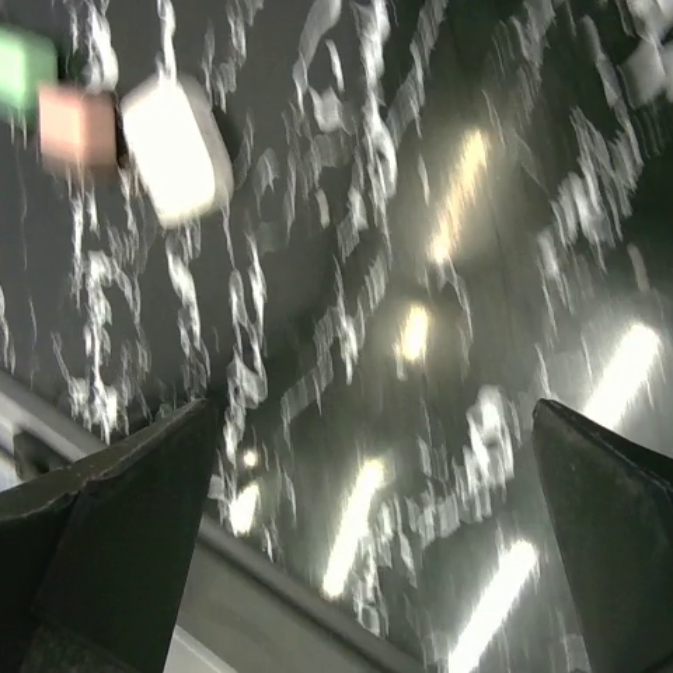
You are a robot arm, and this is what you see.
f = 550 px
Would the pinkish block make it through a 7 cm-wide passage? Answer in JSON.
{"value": true}
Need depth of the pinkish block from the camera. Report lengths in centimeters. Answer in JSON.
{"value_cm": 32.0}
